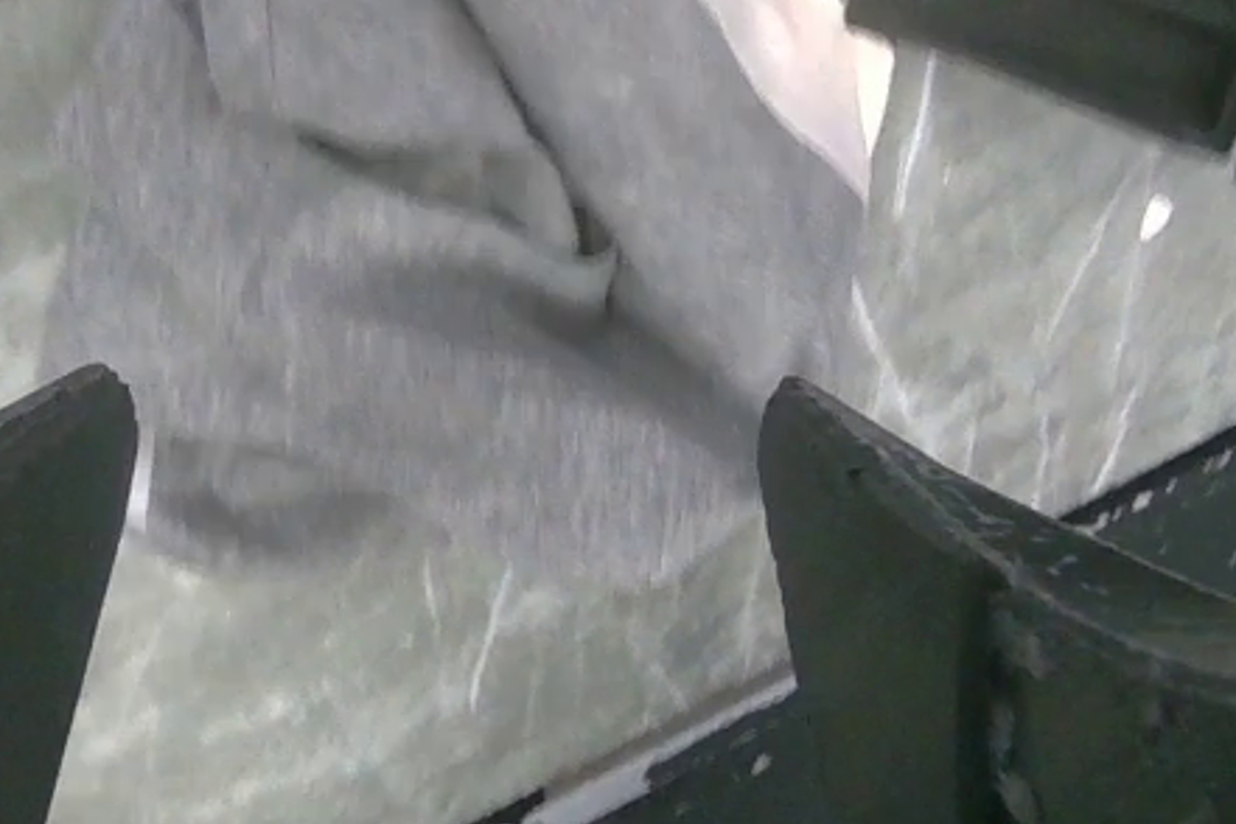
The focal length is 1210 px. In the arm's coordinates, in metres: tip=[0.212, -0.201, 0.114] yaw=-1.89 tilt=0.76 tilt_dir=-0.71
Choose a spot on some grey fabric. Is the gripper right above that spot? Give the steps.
Grey fabric: pixel (463, 256)
Going straight down, the gripper lands at: (313, 262)
Error right in the image ~ 0.030 m
Error up in the image ~ -0.001 m
Image right, in the arm's axes = (cos(yaw), sin(yaw)) = (cos(-1.89), sin(-1.89)) = (-0.314, -0.949)
Image up, in the arm's axes = (-sin(yaw), cos(yaw)) = (0.949, -0.314)
Move = error right * image right + error up * image up = 0.030 * (-0.314, -0.949) + (-0.001) * (0.949, -0.314) = (-0.010, -0.028) m
Goal = tip + move = (0.212, -0.201) + (-0.010, -0.028) = (0.202, -0.229) m
Distance to move = sqrt((-0.010)**2 + (-0.028)**2) = 0.030 m
Lined up (within 0.02 m)? 0.030 >= 0.02, so no
